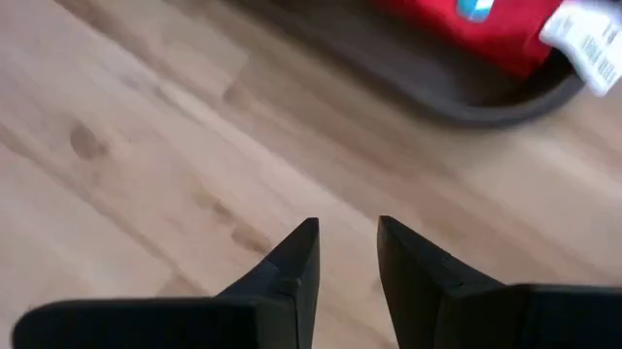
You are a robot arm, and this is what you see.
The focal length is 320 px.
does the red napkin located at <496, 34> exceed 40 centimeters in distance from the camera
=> No.
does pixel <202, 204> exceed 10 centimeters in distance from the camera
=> Yes.
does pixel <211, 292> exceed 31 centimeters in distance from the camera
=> No.
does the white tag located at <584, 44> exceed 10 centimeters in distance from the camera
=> Yes.
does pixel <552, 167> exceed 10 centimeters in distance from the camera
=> Yes.
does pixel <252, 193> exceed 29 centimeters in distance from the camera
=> No.
